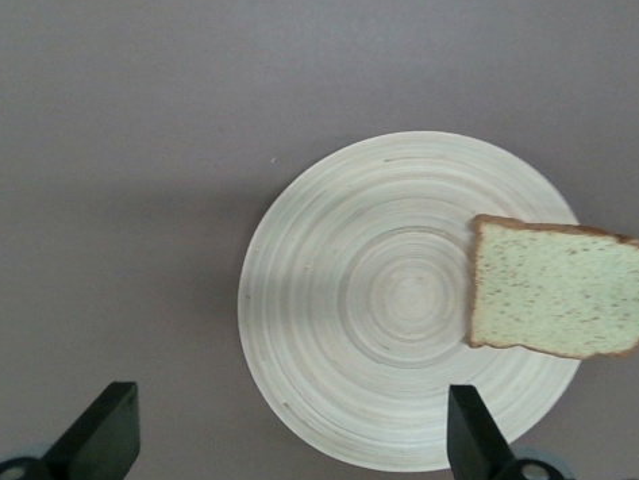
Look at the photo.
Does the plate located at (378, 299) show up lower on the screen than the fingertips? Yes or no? no
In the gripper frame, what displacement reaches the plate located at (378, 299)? 5.4 cm right, 5.5 cm down and 29.5 cm forward
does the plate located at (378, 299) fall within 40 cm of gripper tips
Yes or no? yes
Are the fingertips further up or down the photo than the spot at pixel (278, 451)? up
